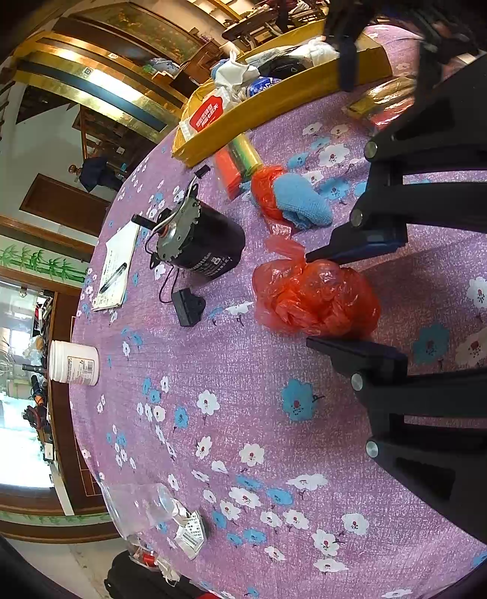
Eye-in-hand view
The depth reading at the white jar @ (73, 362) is 13.3 inches.
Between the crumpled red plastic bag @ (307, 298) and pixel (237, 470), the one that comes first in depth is the crumpled red plastic bag @ (307, 298).
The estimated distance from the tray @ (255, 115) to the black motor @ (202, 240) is 7.3 inches.
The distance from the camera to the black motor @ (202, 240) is 6.4 inches.
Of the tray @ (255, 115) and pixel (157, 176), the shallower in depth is the tray @ (255, 115).
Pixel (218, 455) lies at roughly 5.9 inches from the camera.
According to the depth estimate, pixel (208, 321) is 7.7 inches from the camera.
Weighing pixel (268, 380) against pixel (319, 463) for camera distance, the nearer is pixel (319, 463).
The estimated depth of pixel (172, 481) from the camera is 7.5 inches.
